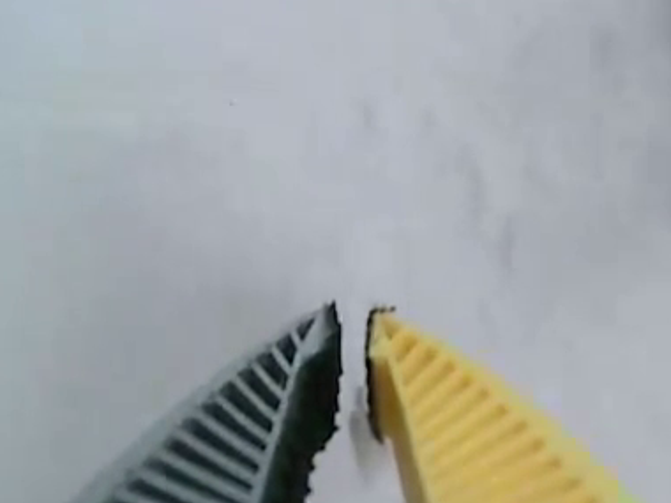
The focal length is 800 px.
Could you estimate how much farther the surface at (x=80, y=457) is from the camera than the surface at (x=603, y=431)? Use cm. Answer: 4.3
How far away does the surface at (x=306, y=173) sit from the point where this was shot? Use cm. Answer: 23.2
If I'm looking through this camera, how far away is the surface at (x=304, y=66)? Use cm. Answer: 24.4
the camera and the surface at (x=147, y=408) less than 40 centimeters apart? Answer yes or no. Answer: yes
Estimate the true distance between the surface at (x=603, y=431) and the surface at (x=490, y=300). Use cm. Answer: 4.1
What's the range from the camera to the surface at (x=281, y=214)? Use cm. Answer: 23.2
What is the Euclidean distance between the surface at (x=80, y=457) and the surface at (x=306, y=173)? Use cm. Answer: 9.9
